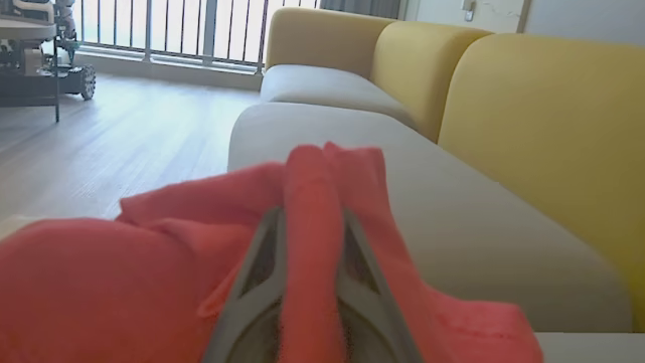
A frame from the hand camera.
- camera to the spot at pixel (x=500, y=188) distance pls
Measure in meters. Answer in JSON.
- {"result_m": 1.06}
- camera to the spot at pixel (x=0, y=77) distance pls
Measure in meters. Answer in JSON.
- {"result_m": 2.49}
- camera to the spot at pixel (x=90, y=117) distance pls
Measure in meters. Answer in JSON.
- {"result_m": 2.51}
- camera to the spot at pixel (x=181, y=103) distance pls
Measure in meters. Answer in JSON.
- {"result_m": 3.12}
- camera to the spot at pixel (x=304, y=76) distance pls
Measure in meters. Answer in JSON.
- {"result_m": 2.35}
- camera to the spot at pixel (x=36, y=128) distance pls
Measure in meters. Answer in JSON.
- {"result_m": 2.21}
